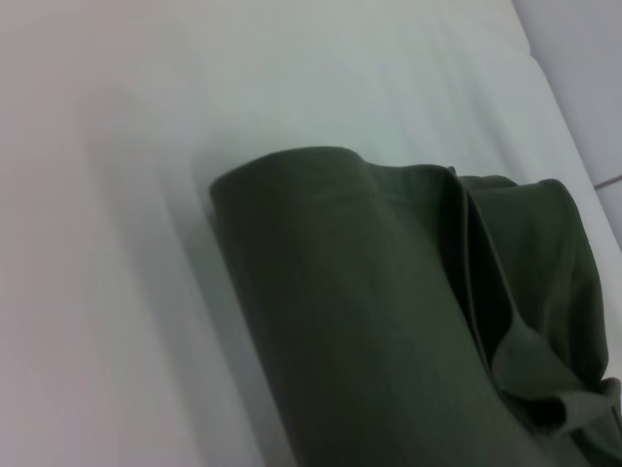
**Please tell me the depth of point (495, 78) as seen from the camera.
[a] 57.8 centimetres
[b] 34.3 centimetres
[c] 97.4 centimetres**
[a]

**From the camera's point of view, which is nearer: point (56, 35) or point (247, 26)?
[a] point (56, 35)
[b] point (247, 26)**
[a]

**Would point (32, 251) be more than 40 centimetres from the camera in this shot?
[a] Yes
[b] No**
[b]

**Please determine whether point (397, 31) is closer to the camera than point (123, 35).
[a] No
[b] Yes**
[a]

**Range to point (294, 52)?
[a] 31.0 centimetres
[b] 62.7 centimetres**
[a]

